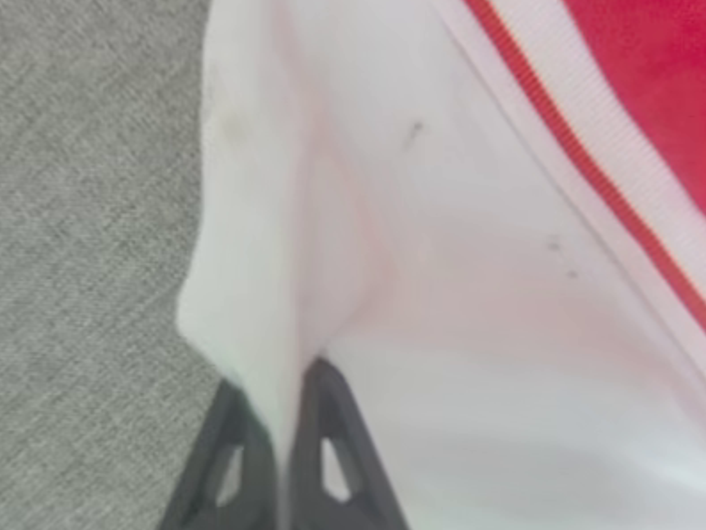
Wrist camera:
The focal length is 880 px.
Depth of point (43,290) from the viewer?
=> The camera is 16.9 cm from point (43,290).
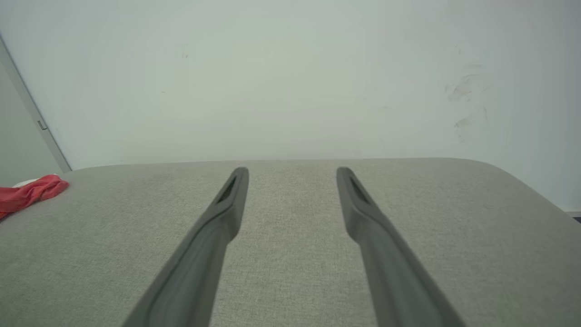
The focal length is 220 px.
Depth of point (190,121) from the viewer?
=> The camera is 71.8 cm from point (190,121).
